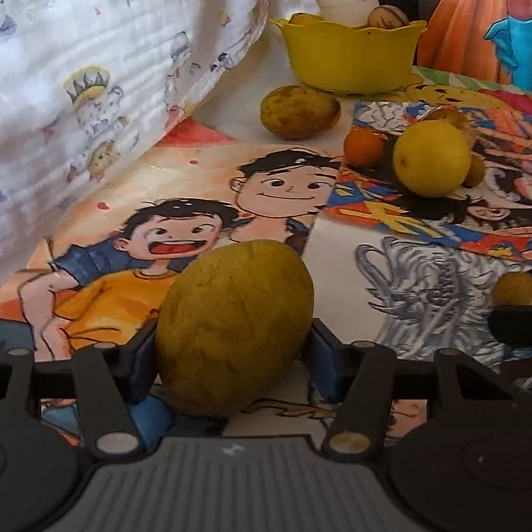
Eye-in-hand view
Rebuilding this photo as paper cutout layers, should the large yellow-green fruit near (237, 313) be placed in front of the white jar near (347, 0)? yes
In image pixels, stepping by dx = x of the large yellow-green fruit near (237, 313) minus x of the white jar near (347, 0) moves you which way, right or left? left
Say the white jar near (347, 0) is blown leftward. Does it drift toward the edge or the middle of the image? the middle
